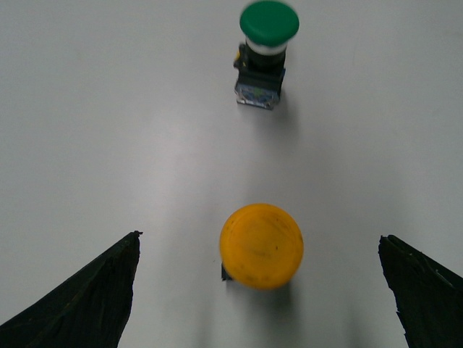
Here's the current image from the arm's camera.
**How broad is the yellow button?
Options: 0.073 m | 0.036 m**
0.036 m

**The yellow button is how far from the camera?
Options: 0.043 m | 0.126 m | 0.074 m**
0.126 m

